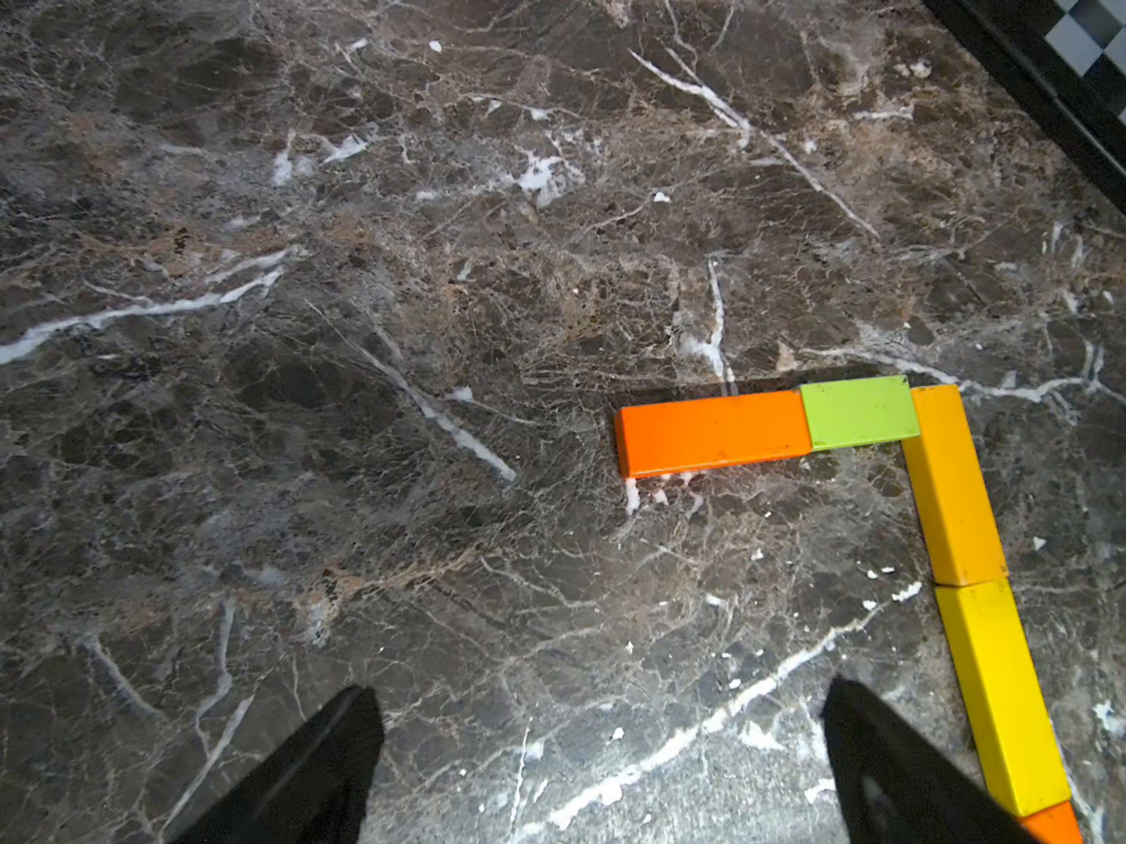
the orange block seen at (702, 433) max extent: 9 cm
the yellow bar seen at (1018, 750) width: 3 cm
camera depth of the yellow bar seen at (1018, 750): 22 cm
